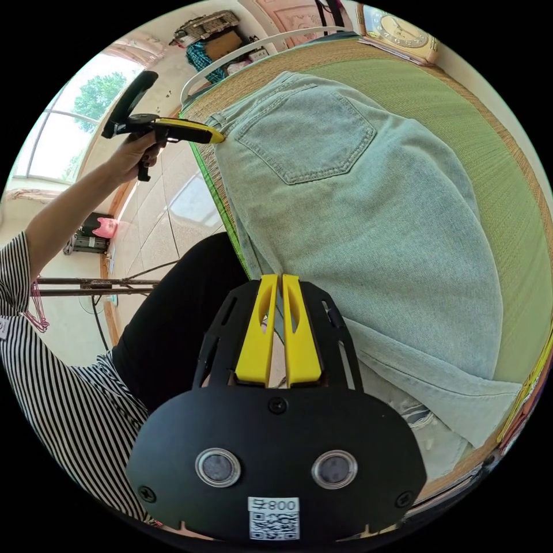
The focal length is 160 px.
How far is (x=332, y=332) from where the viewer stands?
77mm

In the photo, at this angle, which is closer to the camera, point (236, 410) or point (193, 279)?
point (236, 410)

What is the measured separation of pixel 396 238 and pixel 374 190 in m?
0.054

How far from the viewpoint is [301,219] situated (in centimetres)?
17.1

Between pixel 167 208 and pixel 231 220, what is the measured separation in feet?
4.173

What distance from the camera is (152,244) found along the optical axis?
44.69 inches

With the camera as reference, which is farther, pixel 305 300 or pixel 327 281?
pixel 327 281

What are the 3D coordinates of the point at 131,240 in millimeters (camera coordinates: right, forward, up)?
(-1670, 1432, 483)

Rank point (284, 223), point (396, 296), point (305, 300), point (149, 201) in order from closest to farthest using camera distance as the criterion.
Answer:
1. point (305, 300)
2. point (396, 296)
3. point (284, 223)
4. point (149, 201)

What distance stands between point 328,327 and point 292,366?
0.028 m

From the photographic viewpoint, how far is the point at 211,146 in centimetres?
24.7

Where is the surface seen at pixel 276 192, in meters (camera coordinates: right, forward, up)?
(0.003, 0.181, 0.109)

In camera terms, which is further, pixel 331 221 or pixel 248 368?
pixel 331 221

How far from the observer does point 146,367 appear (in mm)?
158

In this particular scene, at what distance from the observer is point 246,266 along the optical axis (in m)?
0.192

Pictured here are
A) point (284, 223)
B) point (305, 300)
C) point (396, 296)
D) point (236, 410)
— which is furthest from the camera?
point (284, 223)

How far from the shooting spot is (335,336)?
7.5 cm

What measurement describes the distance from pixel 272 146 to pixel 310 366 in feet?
0.849

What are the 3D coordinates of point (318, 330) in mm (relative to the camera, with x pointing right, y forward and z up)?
(22, 78, -24)

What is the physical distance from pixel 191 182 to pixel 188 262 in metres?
1.141

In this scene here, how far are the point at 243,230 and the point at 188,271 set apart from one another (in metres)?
0.091

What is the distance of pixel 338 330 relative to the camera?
3.06 inches

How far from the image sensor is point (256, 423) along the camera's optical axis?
39 millimetres
